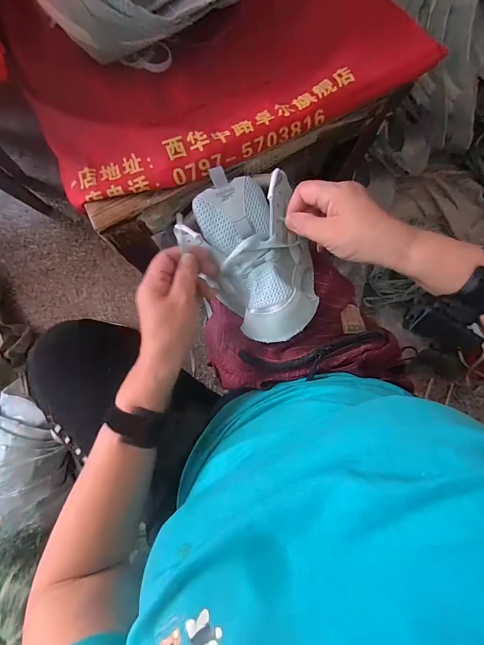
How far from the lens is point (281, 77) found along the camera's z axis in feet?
1.177

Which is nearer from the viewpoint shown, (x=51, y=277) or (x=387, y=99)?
(x=387, y=99)

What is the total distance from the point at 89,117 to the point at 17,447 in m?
0.571

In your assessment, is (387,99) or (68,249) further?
(68,249)

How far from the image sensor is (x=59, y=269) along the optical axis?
0.807 meters

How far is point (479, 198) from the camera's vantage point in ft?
2.576

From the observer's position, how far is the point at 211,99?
35.2 cm

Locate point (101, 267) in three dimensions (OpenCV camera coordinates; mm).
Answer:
(-367, -144, 816)

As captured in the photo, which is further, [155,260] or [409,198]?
[409,198]

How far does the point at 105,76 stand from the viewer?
34.3 centimetres

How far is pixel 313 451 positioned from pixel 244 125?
1.088 ft

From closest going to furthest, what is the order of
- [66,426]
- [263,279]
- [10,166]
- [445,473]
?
[445,473] → [263,279] → [66,426] → [10,166]

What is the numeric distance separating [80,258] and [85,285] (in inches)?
2.90

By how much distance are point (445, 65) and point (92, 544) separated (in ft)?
2.579

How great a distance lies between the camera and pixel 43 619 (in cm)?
25.2

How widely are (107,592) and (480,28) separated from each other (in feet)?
3.061

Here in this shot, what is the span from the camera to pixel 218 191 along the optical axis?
34.6cm

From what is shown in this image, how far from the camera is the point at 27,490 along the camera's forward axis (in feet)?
1.905

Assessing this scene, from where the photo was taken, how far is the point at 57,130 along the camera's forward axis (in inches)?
13.54

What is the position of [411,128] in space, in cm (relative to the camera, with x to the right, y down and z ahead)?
(31.9, -36.5, 58.8)

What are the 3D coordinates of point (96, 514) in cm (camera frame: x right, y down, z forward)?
(-13.6, 17.9, 29.1)

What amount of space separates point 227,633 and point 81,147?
435 millimetres

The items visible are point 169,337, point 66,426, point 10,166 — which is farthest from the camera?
point 10,166
